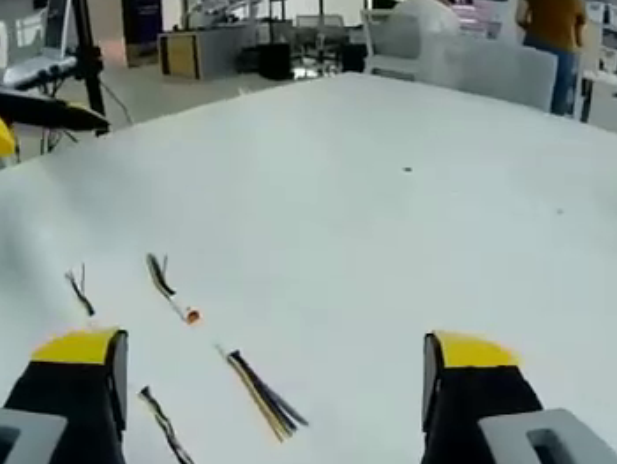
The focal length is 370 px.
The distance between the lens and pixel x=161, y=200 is 15.8 inches.
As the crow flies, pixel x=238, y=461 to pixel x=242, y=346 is 3.3 inches.
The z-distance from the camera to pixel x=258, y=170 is 18.6 inches.
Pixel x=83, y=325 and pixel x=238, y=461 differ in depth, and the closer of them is pixel x=238, y=461.
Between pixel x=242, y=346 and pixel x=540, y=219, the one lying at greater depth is pixel x=540, y=219.
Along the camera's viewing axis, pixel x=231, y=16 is 184.0 inches out.
